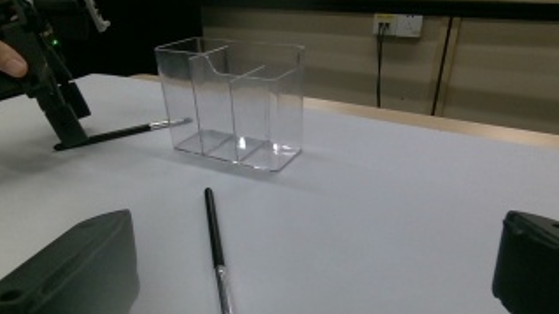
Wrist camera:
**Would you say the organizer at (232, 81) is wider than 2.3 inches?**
yes

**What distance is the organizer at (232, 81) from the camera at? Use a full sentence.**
Relative to the camera, the organizer at (232, 81) sits at a depth of 31.8 centimeters.

